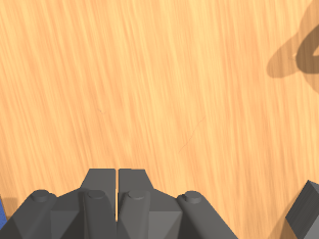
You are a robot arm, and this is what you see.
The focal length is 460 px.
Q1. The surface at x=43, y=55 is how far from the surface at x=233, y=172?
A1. About 156 mm

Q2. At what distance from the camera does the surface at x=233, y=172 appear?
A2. About 331 mm

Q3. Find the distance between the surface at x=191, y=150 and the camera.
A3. About 324 mm

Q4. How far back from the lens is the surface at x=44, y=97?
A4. About 306 mm

